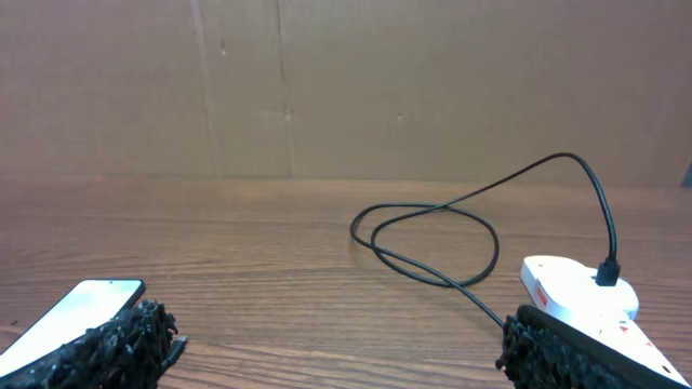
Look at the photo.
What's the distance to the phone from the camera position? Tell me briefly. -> 0.361 m.
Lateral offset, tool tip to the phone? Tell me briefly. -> Around 0.254 m left.
